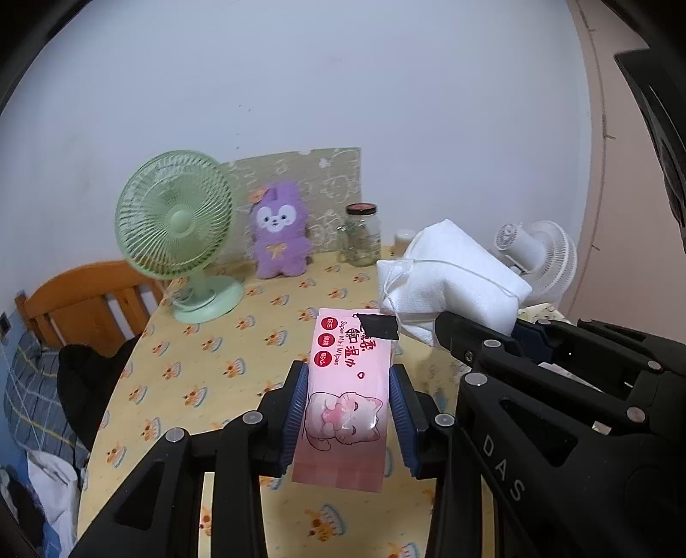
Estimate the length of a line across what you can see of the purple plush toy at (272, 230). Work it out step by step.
Physical span: about 12.1 cm
Opposite edges: (253, 232), (305, 227)
Span in the image = sqrt((305 - 253)^2 + (232 - 227)^2) = 52 px
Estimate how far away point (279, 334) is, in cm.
43.5
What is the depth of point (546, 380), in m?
0.062
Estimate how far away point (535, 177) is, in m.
0.702
